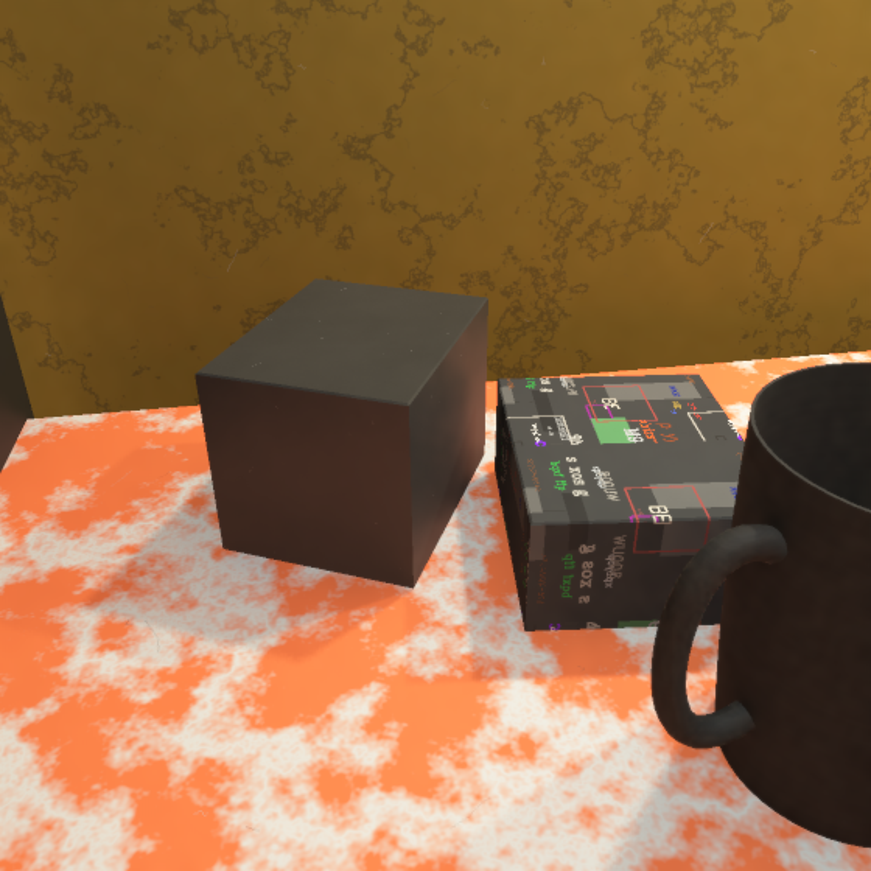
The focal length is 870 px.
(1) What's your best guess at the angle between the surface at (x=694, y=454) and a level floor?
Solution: 0°
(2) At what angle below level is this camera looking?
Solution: 30°
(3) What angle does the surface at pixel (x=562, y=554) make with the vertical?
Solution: 0°
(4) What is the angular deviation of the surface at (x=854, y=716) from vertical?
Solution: 4°
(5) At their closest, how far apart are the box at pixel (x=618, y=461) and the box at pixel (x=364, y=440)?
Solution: 0.9 centimetres
